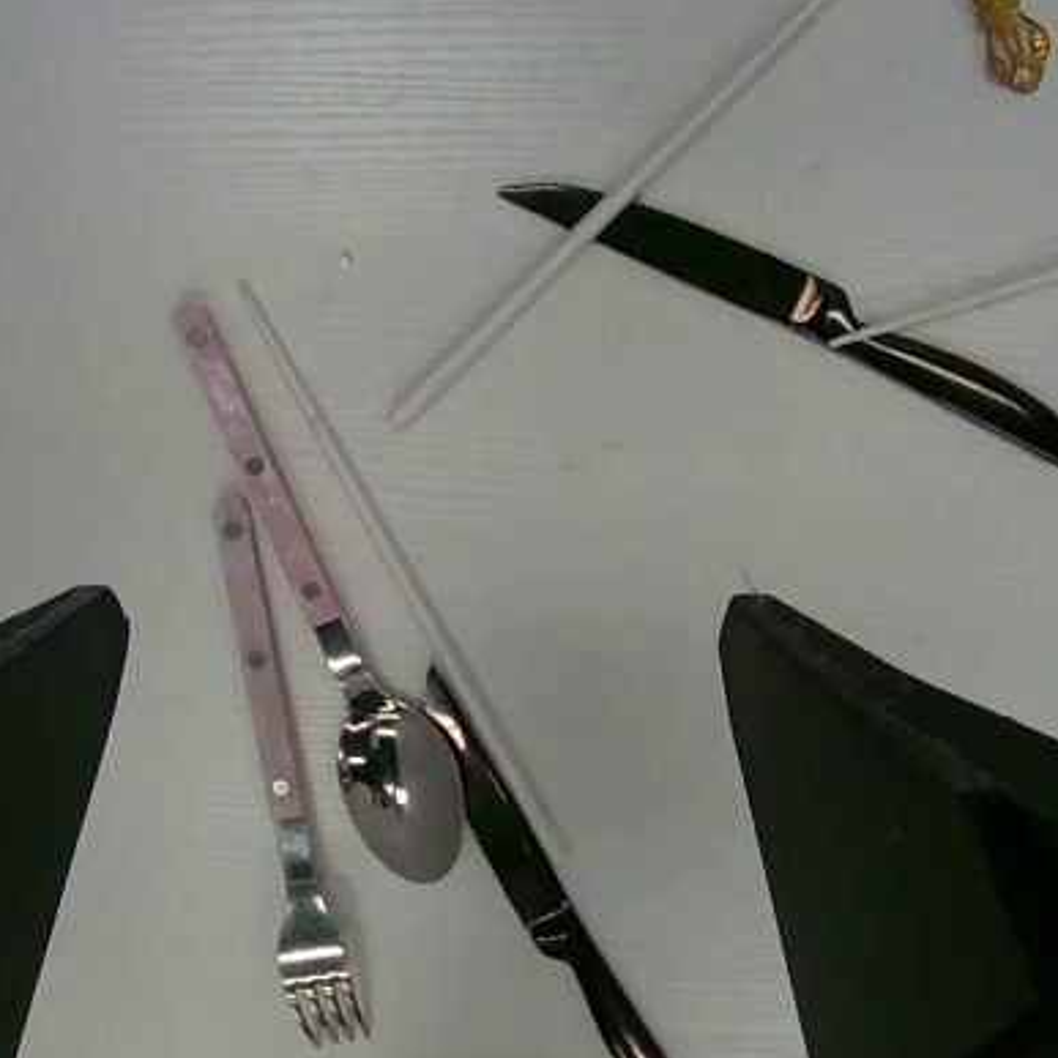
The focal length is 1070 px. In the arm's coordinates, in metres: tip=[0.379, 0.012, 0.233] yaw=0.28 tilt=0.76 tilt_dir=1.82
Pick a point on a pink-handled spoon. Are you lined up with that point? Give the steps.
Pink-handled spoon: at (313, 600)
Spot straight below the gripper: (424, 461)
Offset right in the picture ~ -0.038 m
Offset up in the picture ~ -0.046 m
Picture right, in the arm's axes = (cos(yaw), sin(yaw)) = (cos(0.28), sin(0.28)) = (0.961, 0.276)
Picture up, in the arm's axes = (-sin(yaw), cos(yaw)) = (-0.276, 0.961)
Move = offset right * picture right + offset up * picture up = -0.038 * (0.961, 0.276) + (-0.046) * (-0.276, 0.961) = (-0.024, -0.055) m
Goal = tip + move = (0.379, 0.012) + (-0.024, -0.055) = (0.355, -0.043) m
Length of the move = sqrt((-0.024)**2 + (-0.055)**2) = 0.060 m
Lined up (within 0.02 m)? 0.060 >= 0.02, so no
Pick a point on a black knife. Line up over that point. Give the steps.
Black knife: at (539, 900)
Spot straight below the gripper: (424, 461)
Offset right in the picture ~ 0.042 m
Offset up in the picture ~ -0.160 m
Picture right, in the arm's axes = (cos(yaw), sin(yaw)) = (cos(0.28), sin(0.28)) = (0.961, 0.276)
Picture up, in the arm's axes = (-sin(yaw), cos(yaw)) = (-0.276, 0.961)
Move = offset right * picture right + offset up * picture up = 0.042 * (0.961, 0.276) + (-0.160) * (-0.276, 0.961) = (0.085, -0.142) m
Goal = tip + move = (0.379, 0.012) + (0.085, -0.142) = (0.464, -0.130) m
Length of the move = sqrt(0.085**2 + (-0.142)**2) = 0.165 m
Lined up already (within 0.02 m)? 0.165 >= 0.02, so no
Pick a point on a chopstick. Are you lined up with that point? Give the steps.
Chopstick: at (375, 531)
Spot straight below the gripper: (424, 461)
Offset right in the picture ~ -0.017 m
Offset up in the picture ~ -0.023 m
Picture right, in the arm's axes = (cos(yaw), sin(yaw)) = (cos(0.28), sin(0.28)) = (0.961, 0.276)
Picture up, in the arm's axes = (-sin(yaw), cos(yaw)) = (-0.276, 0.961)
Move = offset right * picture right + offset up * picture up = -0.017 * (0.961, 0.276) + (-0.023) * (-0.276, 0.961) = (-0.010, -0.027) m
Goal = tip + move = (0.379, 0.012) + (-0.010, -0.027) = (0.369, -0.015) m
Length of the move = sqrt((-0.010)**2 + (-0.027)**2) = 0.029 m
Lined up (within 0.02 m)? 0.029 >= 0.02, so no
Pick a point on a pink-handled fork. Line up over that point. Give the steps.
Pink-handled fork: at (272, 764)
Spot straight below the gripper: (424, 461)
Offset right in the picture ~ -0.054 m
Offset up in the picture ~ -0.107 m
Picture right, in the arm's axes = (cos(yaw), sin(yaw)) = (cos(0.28), sin(0.28)) = (0.961, 0.276)
Picture up, in the arm's axes = (-sin(yaw), cos(yaw)) = (-0.276, 0.961)
Move = offset right * picture right + offset up * picture up = -0.054 * (0.961, 0.276) + (-0.107) * (-0.276, 0.961) = (-0.022, -0.118) m
Goal = tip + move = (0.379, 0.012) + (-0.022, -0.118) = (0.357, -0.106) m
Length of the move = sqrt((-0.022)**2 + (-0.118)**2) = 0.120 m
Lined up already (within 0.02 m)? 0.120 >= 0.02, so no
